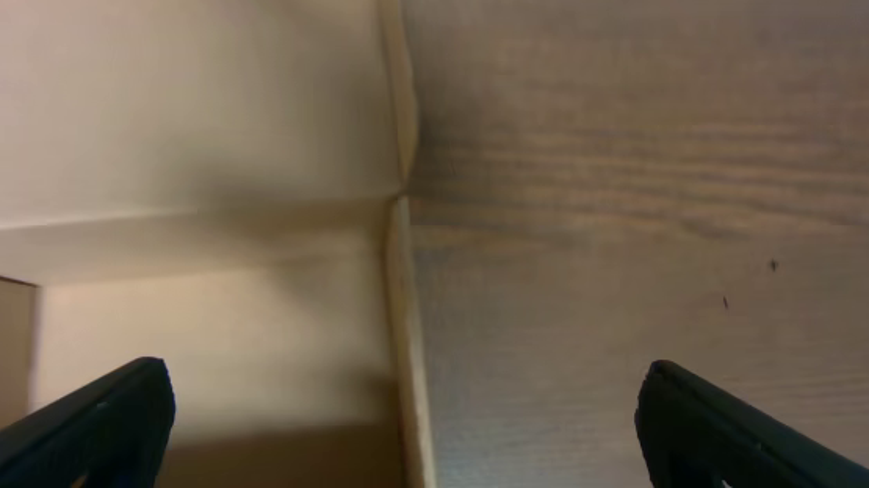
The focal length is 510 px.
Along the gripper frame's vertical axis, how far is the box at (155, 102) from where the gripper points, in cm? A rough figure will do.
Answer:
2 cm up
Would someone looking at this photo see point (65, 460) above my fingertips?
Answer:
no
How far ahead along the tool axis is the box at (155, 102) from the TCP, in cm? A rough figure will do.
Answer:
12 cm
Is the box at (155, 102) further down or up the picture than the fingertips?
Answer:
up
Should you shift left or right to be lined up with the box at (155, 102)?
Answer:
left
